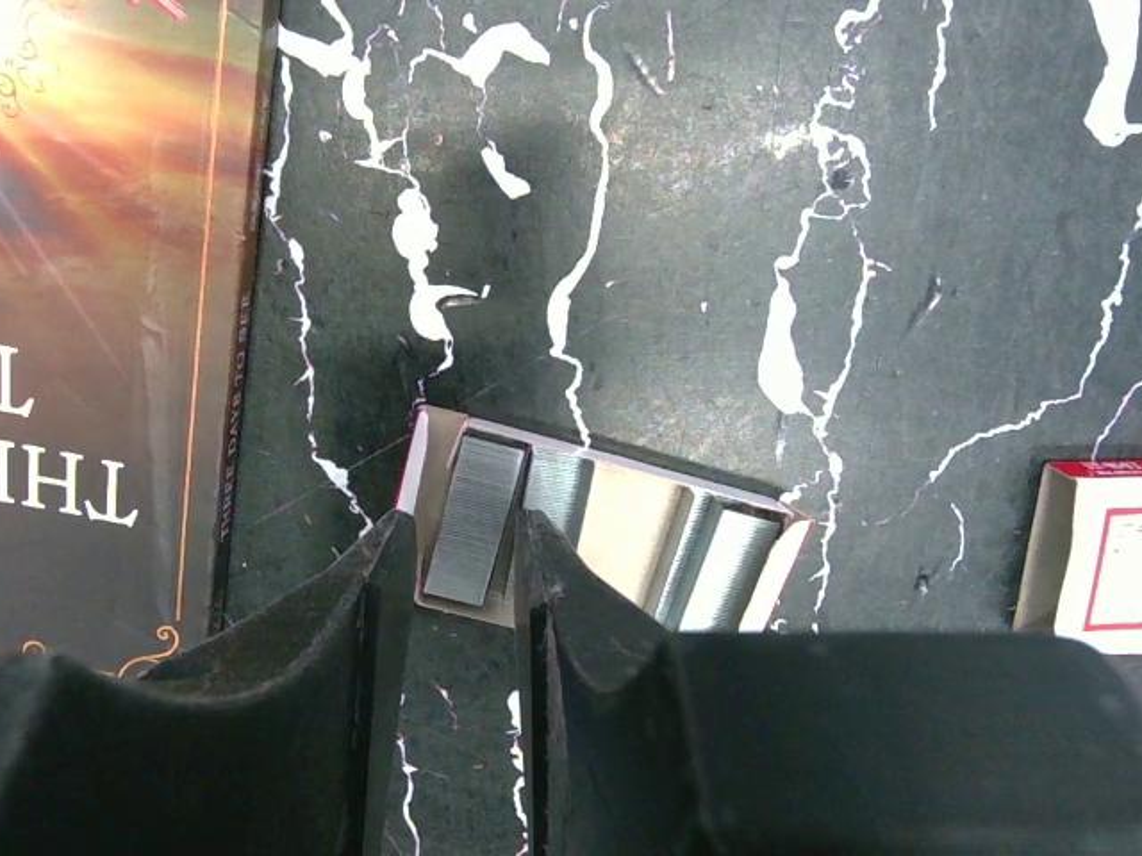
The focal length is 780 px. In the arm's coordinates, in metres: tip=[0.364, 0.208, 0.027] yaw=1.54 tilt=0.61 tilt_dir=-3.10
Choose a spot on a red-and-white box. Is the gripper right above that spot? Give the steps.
Red-and-white box: pixel (1137, 584)
Spot straight below the gripper: (463, 515)
Offset right in the image ≈ 0.134 m
Offset up in the image ≈ -0.013 m
Image right, in the arm's axes = (cos(yaw), sin(yaw)) = (cos(1.54), sin(1.54)) = (0.031, 1.000)
Image up, in the arm's axes = (-sin(yaw), cos(yaw)) = (-1.000, 0.031)
Move = offset right · image right + offset up · image up = 0.134 · (0.031, 1.000) + (-0.013) · (-1.000, 0.031) = (0.017, 0.134) m
New position = tip + move = (0.364, 0.208) + (0.017, 0.134) = (0.381, 0.342) m
Distance to move = √(0.017² + 0.134²) = 0.135 m
Lined up (within 0.02 m)? 0.135 ≥ 0.02, so no
